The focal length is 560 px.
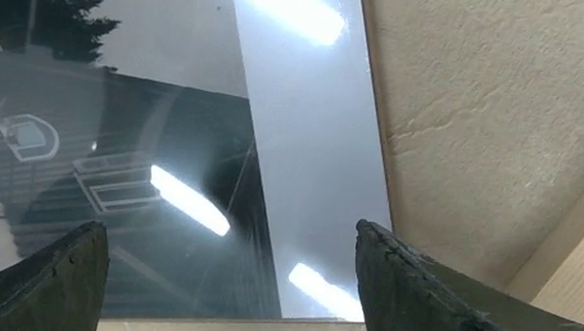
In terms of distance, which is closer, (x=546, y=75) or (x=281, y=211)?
(x=546, y=75)

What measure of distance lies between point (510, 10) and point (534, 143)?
36mm

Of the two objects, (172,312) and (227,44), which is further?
(172,312)

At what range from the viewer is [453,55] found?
15.5cm

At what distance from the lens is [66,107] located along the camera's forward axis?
18.4 centimetres

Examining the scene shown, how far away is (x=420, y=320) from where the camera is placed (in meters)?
0.100

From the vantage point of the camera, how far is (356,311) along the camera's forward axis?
0.565 feet

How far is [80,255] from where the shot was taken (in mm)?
117

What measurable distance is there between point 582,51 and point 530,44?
0.040ft

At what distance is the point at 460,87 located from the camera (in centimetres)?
15.6

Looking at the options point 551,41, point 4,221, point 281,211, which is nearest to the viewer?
point 551,41

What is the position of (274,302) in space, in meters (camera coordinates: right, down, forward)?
(-0.006, 0.043, 0.178)

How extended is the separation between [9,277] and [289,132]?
91mm

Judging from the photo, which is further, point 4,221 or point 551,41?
point 4,221

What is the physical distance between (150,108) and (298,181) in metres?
0.053

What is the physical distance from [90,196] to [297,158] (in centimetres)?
7.5

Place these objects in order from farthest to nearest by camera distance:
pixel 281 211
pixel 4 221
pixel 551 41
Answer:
1. pixel 4 221
2. pixel 281 211
3. pixel 551 41

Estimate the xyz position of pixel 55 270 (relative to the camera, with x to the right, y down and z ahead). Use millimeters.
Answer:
(-45, 20, 102)

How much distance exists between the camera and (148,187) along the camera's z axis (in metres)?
0.182

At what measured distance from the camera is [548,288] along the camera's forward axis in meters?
0.141

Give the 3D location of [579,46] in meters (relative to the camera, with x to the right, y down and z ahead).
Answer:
(0.073, -0.031, 0.148)

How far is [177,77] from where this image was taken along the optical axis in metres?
0.172
